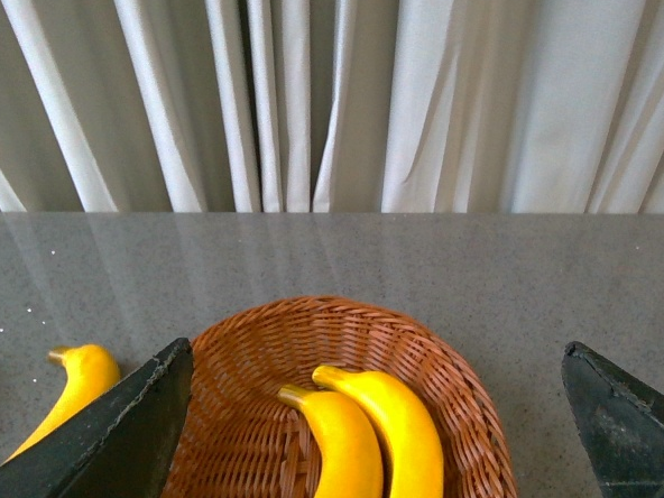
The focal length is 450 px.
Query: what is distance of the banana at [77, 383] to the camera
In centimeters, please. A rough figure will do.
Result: 35 centimeters.
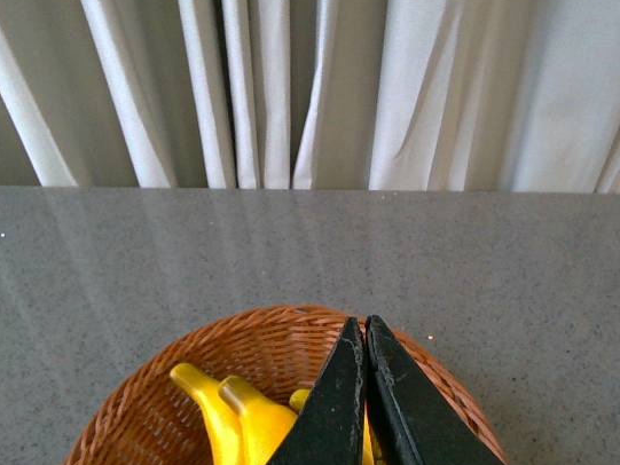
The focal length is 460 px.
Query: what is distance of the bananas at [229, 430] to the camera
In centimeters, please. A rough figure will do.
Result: 26 centimeters.
